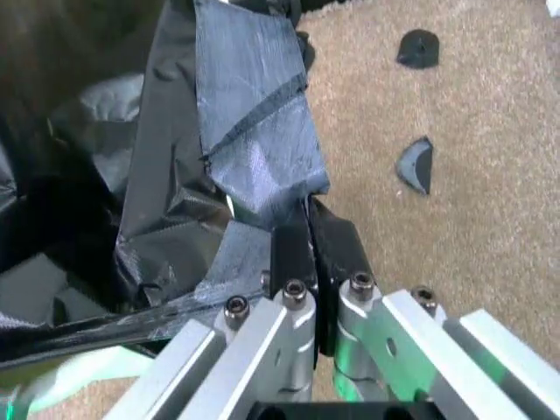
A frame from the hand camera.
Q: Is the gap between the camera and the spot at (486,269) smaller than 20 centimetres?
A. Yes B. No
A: B
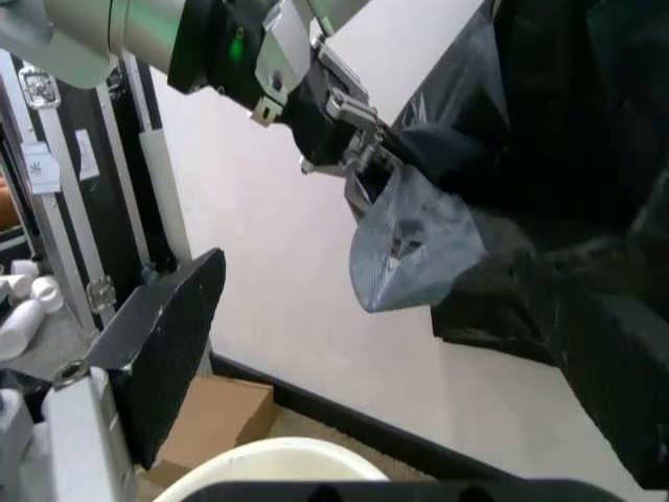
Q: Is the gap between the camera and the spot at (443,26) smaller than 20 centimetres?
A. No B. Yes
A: A
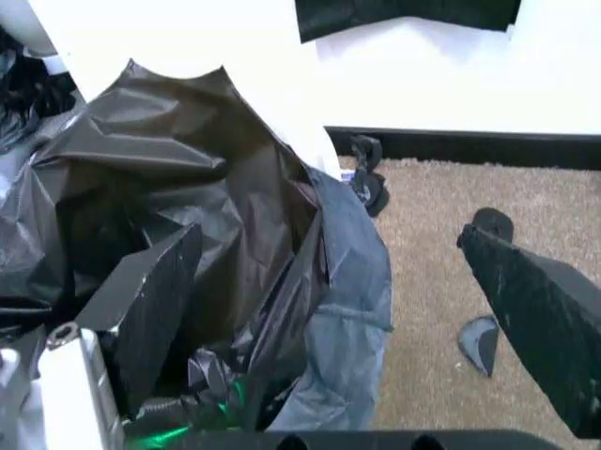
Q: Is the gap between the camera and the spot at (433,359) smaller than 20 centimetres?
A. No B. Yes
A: A
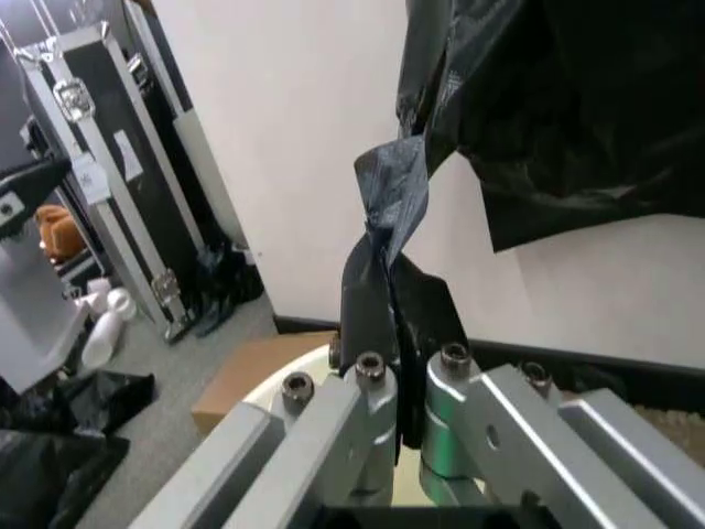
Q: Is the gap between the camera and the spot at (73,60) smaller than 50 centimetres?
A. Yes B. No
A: B
